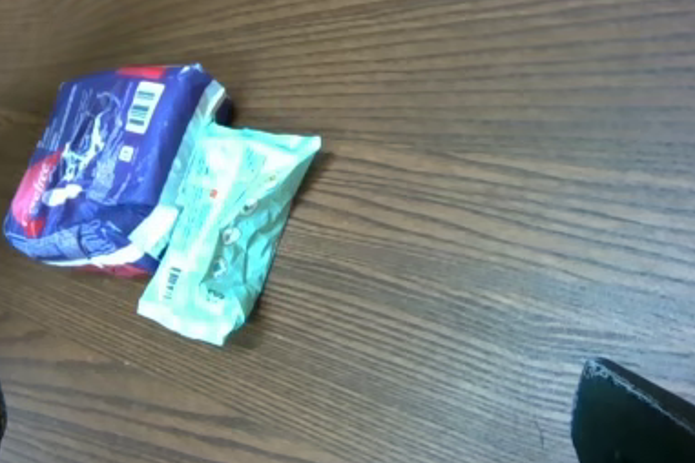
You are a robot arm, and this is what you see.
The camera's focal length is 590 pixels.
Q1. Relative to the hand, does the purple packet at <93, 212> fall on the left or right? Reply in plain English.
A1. To grasp the purple packet at <93, 212>, the jaws have to slide left.

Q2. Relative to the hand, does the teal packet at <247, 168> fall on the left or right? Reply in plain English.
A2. To grasp the teal packet at <247, 168>, the jaws have to slide left.

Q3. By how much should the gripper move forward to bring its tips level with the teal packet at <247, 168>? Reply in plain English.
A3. The along-axis distance from the fingertips to the teal packet at <247, 168> works out to 23.3 centimetres.

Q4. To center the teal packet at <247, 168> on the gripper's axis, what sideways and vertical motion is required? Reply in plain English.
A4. The sideways and vertical offset from the gripper's axis to the teal packet at <247, 168> is 2.3 centimetres to the left and 6.5 centimetres down.

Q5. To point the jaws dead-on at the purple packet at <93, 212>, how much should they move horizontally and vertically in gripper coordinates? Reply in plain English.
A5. To line the gripper up with the purple packet at <93, 212> in its own frame, it should move 11.3 centimetres to the left and 9.3 centimetres down.

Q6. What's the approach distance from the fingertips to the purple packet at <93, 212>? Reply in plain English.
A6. The approach-axis offset between the TCP and the purple packet at <93, 212> is 23.2 centimetres.

